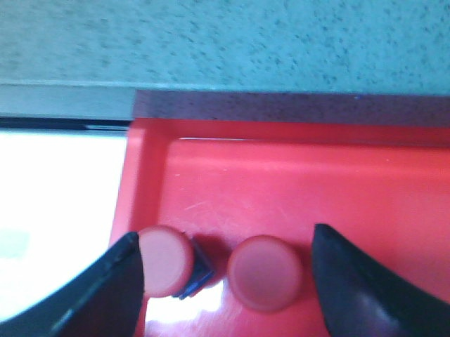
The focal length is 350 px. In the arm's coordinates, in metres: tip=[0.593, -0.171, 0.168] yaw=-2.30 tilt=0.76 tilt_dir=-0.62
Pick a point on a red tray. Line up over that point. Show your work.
Red tray: at (223, 182)
Where the gripper would land: (245, 272)
Gap right in the image ≈ -0.019 m
Gap up in the image ≈ 0.074 m
Image right, in the arm's axes = (cos(yaw), sin(yaw)) = (cos(-2.30), sin(-2.30)) = (-0.666, -0.746)
Image up, in the arm's axes = (-sin(yaw), cos(yaw)) = (0.746, -0.666)
Move = gap right × image right + gap up × image up = -0.019 × (-0.666, -0.746) + 0.074 × (0.746, -0.666) = (0.068, -0.035) m
New position = tip + move = (0.593, -0.171) + (0.068, -0.035) = (0.661, -0.206) m
Distance to move = √(0.068² + (-0.035)²) = 0.076 m
Lined up to begin with (within 0.02 m)? 0.076 ≥ 0.02, so no
